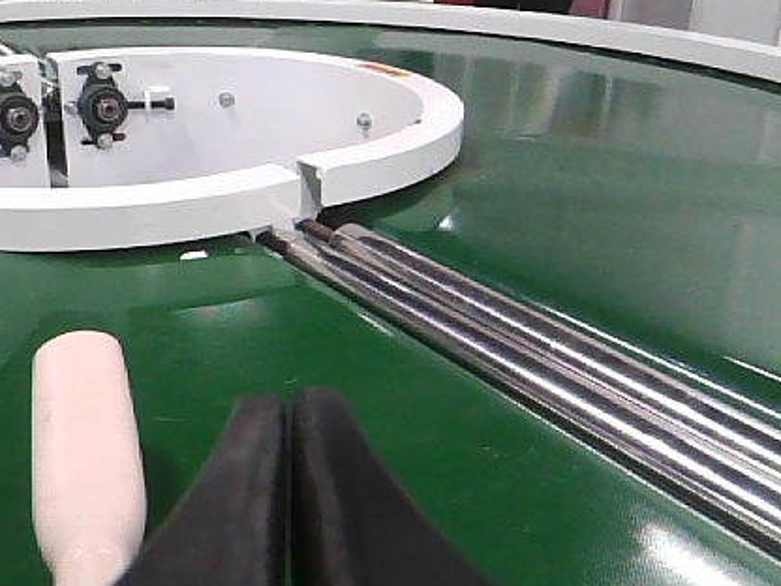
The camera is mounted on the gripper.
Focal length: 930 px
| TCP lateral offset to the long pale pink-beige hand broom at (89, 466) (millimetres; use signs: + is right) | -66 |
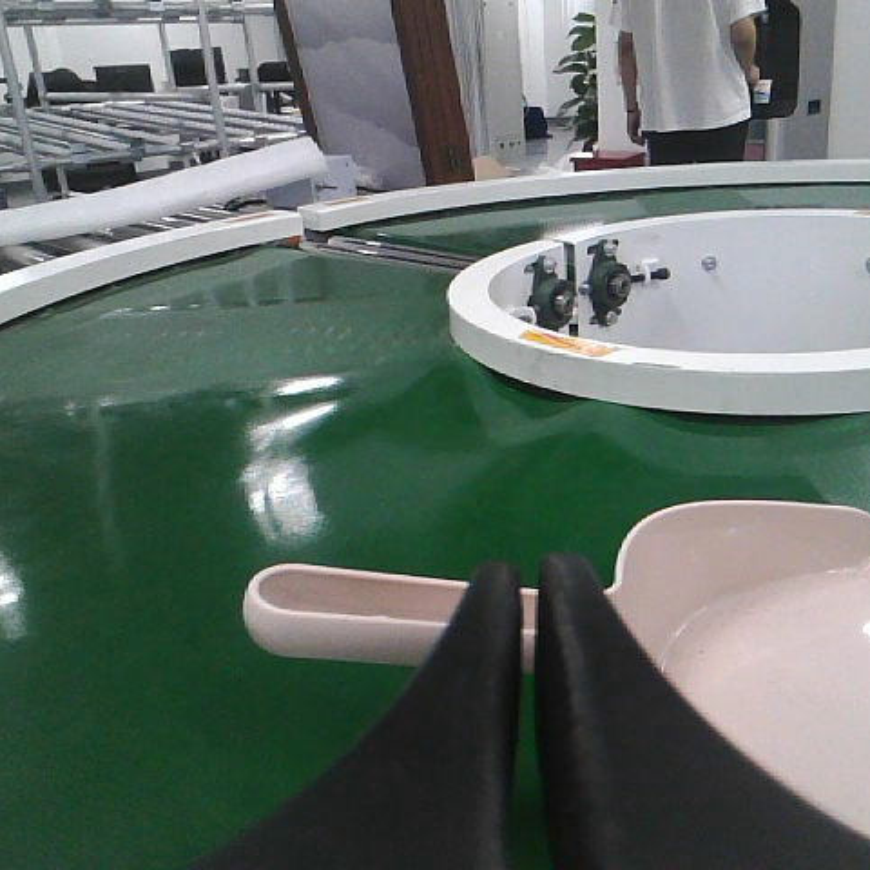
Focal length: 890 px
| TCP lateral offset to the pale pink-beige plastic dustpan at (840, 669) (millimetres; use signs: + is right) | 130 |
